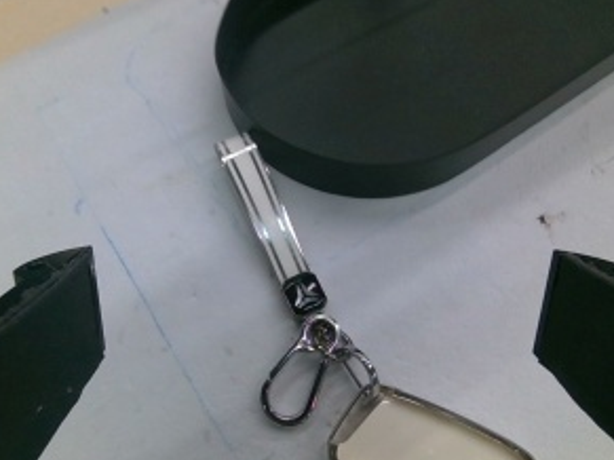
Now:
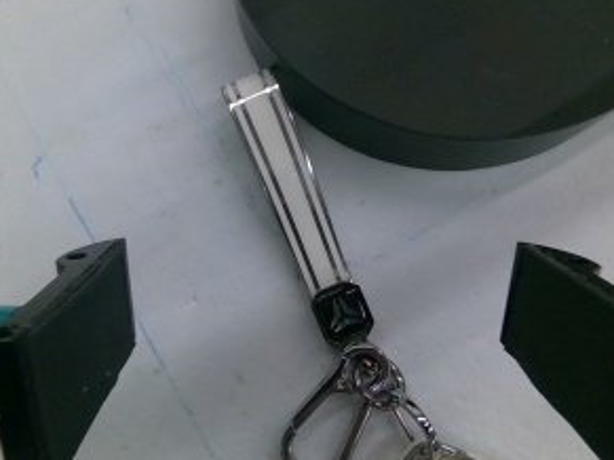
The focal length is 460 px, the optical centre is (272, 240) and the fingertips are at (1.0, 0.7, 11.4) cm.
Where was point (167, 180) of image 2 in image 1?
[175, 212]
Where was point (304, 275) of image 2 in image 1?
[276, 272]
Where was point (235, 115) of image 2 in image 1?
[226, 165]
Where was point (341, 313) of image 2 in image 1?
[303, 294]
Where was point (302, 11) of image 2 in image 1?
[271, 99]
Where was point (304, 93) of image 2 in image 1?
[273, 147]
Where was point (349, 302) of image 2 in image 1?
[308, 286]
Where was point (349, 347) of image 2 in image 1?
[309, 318]
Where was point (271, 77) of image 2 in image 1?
[249, 138]
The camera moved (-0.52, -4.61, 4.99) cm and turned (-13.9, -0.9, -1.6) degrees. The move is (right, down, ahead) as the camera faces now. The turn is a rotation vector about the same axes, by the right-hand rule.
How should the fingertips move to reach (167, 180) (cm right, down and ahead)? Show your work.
Same point in image 1: (175, 212)
Lens distortion: small
Corrected for the turn = (175, 212) rotated by (13.9, 0.9, 1.6) degrees = (181, 94)
Disparity in y = 94 - 180 = -86 px
Pixels from centre = 94 - 240 = -146 px
Depth = (focal length * move down - pixels from centre * move ahead) / disparity = (460 * (-4.61) - (-146) * 4.99) / (-86) = (-2120.6 - (-728.54)) / (-86) = -1392.06 / (-86) = 16.2 cm
Right of the camera = (x - centre x) * depth / focal length = (167 - 272) * 16.2 / 460 = -3.7 cm
Down from the camera = (y - centre y) * depth / focal length = (180 - 240) * 16.2 / 460 = -2.1 cm
Offset = (right, down, depth) - fingertips = (-3.7, -2.1, 16.2) - (1.0, 0.7, 11.4) = (-4.7, -2.8, 4.8) cm
If I closed now, would that point be between the fingertips? no
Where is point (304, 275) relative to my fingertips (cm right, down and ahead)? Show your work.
Same point in image 1: (276, 272)
Lens distortion: small
Corrected for the turn = (276, 272) rotated by (13.9, 0.9, 1.6) degrees = (284, 160)
Disparity in y = 160 - 275 = -115 px
Pixels from centre = 160 - 240 = -80 px
Depth = (focal length * move down - pixels from centre * move ahead) / disparity = (460 * (-4.61) - (-80) * 4.99) / (-115) = (-2120.6 - (-399.2)) / (-115) = -1721.4 / (-115) = 15.0 cm
Right of the camera = (x - centre x) * depth / focal length = (304 - 272) * 15.0 / 460 = 1.0 cm
Down from the camera = (y - centre y) * depth / focal length = (275 - 240) * 15.0 / 460 = 1.1 cm
Offset = (right, down, depth) - fingertips = (1.0, 1.1, 15.0) - (1.0, 0.7, 11.4) = (0.0, 0.4, 3.6) cm
If I closed now, would that point be between the fingertips? no
